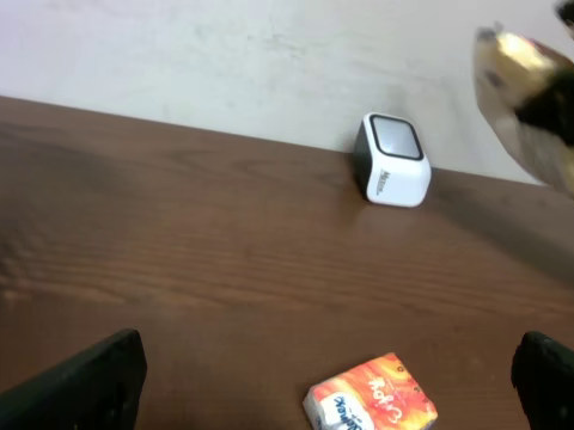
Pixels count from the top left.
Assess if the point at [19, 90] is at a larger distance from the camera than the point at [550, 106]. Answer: yes
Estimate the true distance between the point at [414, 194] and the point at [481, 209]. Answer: roughly 15 cm
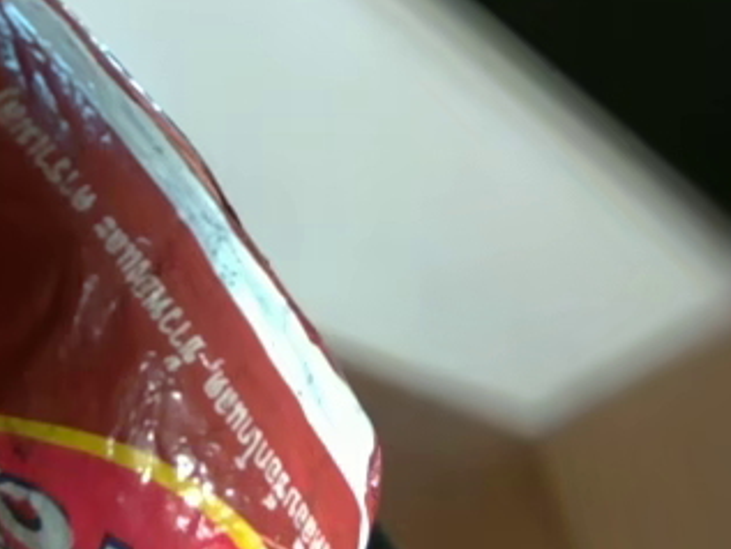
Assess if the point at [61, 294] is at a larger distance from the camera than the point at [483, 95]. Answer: no
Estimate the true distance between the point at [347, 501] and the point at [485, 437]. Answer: roughly 101 cm
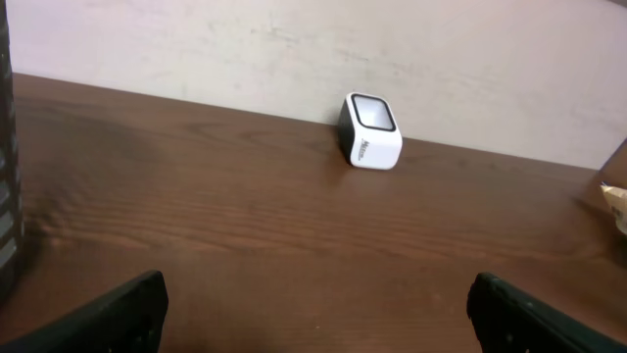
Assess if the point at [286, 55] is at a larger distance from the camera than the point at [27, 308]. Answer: yes
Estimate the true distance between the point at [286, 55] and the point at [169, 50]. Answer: roughly 19 cm
